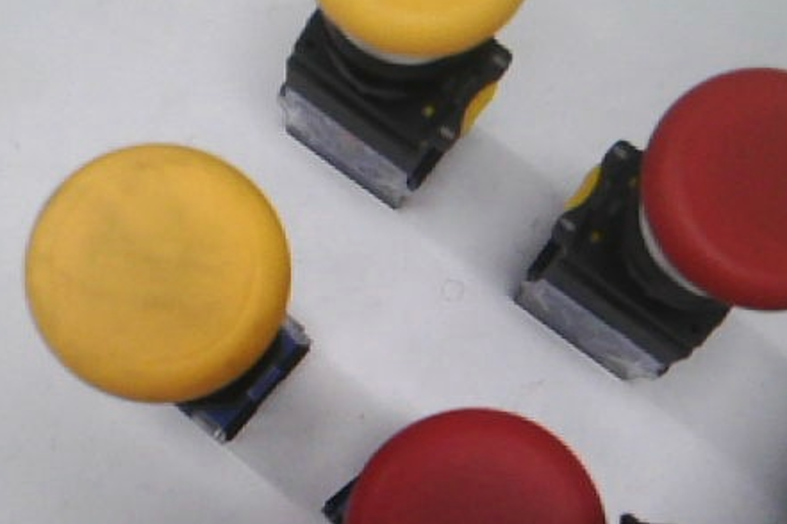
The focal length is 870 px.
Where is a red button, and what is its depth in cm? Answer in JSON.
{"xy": [473, 523], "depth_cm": 12.4}
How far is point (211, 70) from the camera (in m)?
0.207
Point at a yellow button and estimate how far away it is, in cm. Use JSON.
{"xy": [159, 250], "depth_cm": 12.6}
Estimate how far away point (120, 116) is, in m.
0.204
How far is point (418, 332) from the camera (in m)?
0.204
